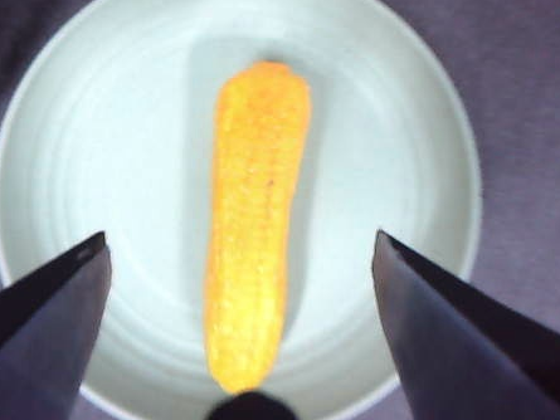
What is the length of the corn at x=257, y=215 at its widest or tallest, whichever is longer?
A: 257 millimetres B: 133 millimetres
B
Please tell me the depth of the corn at x=257, y=215 as seen from the camera.
A: 459 millimetres B: 219 millimetres C: 50 millimetres D: 105 millimetres
B
narrower than 20 millimetres, the corn at x=257, y=215?
A: Yes B: No
B
How far is the plate at x=83, y=140 from me, looking through this camera?
A: 254 millimetres B: 147 millimetres
A
